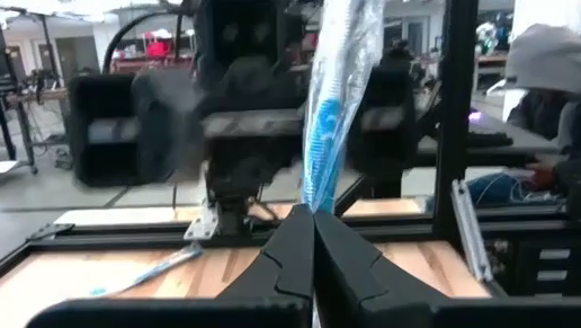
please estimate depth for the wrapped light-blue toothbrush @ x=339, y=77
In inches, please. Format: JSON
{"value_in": 4.5}
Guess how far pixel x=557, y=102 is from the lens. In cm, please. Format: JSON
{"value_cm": 126.1}
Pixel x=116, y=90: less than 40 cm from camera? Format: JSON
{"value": true}
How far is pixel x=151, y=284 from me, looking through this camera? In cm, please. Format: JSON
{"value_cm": 53.6}
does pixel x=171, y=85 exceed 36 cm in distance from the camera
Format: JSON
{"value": false}
